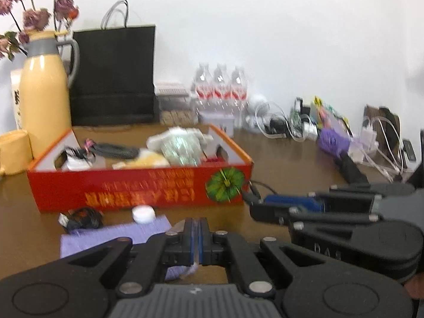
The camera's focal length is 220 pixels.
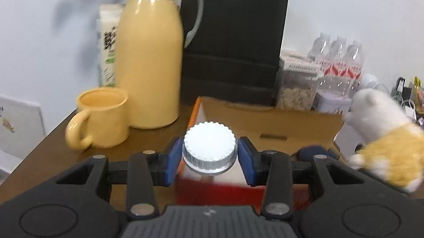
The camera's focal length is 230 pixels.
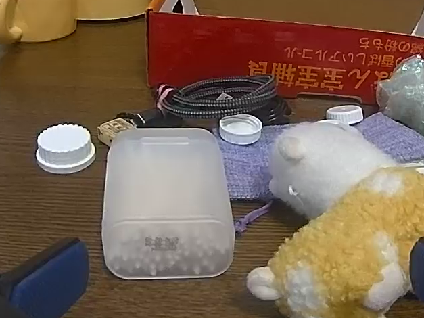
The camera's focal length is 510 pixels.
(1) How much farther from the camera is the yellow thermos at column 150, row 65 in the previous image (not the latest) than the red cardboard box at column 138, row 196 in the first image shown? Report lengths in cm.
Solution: 11.2 centimetres
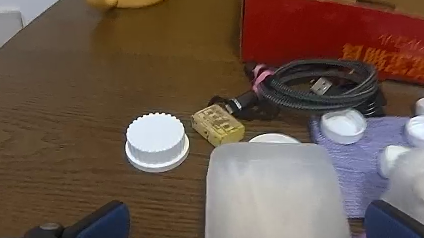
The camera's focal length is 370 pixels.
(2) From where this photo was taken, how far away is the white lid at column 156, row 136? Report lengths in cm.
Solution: About 22.1 centimetres
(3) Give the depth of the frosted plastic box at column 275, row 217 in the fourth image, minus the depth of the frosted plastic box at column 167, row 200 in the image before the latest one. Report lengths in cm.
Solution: -8.7 centimetres
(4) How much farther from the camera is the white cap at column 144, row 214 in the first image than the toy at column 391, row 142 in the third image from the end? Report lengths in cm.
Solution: 14.3 centimetres
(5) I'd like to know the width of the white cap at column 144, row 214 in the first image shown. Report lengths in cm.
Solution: About 3.1 centimetres
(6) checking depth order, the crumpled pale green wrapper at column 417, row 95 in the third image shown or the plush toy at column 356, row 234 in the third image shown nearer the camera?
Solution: The plush toy
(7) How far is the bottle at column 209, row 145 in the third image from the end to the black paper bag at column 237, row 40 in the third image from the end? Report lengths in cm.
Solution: About 43.9 centimetres
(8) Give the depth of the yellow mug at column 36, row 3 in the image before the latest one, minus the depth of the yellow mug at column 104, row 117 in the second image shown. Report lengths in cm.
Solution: 17.0 centimetres
